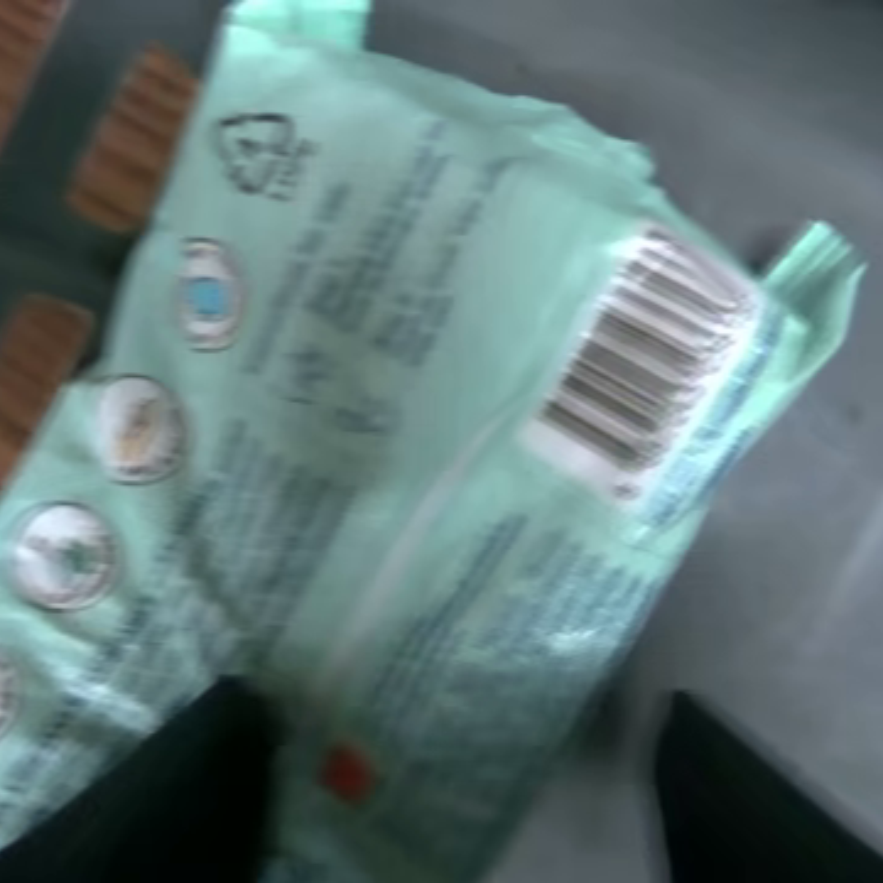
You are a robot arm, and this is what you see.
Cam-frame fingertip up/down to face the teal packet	up
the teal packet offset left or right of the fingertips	0.4in left
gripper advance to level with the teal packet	0.3in
